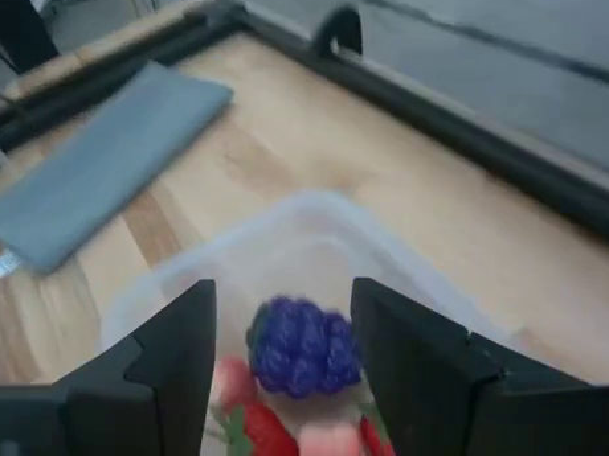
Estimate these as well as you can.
camera view, up or down, to get the fingers pointed at the strawberry at (258, 436)
Tell me briefly.
Answer: Direction: down.
Along the gripper's pointing direction, how far is the fingertip plane from the strawberry at (258, 436)? Round it. Tell me briefly.
Answer: 0.03 metres forward.
